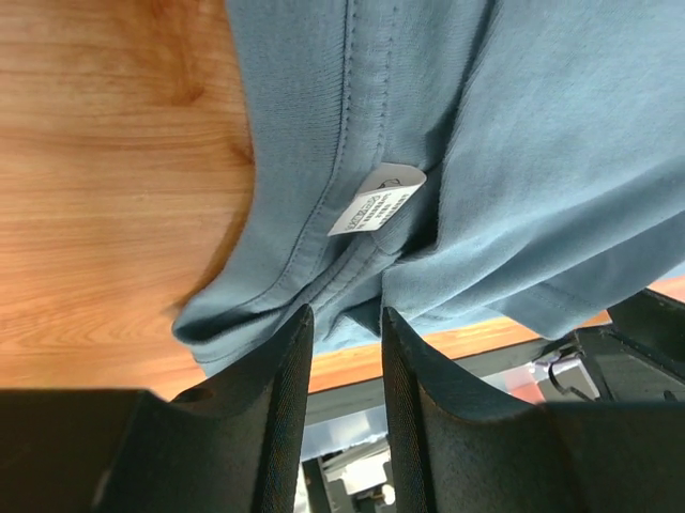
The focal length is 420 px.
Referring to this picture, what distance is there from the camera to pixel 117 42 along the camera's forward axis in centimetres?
6.6

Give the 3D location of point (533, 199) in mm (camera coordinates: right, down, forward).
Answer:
(51, -17, 116)

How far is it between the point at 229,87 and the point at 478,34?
0.05 metres

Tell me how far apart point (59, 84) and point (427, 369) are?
0.09 metres

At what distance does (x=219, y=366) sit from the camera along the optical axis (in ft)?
0.56

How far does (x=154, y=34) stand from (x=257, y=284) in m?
0.08

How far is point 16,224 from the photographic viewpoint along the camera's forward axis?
0.09m

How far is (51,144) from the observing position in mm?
77

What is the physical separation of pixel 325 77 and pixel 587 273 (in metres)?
0.17

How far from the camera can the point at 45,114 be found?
72 mm

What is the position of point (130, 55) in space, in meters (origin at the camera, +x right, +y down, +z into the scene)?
(-0.036, -0.034, 0.068)

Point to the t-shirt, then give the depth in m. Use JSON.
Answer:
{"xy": [557, 139], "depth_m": 0.107}

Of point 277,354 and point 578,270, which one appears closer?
point 277,354

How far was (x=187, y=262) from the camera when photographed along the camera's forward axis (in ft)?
0.41

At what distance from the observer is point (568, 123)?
4.11 inches

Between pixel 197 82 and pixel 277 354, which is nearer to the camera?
pixel 197 82

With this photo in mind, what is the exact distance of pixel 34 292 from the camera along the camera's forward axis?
0.11m

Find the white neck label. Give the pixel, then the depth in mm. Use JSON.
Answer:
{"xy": [377, 200], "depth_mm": 101}
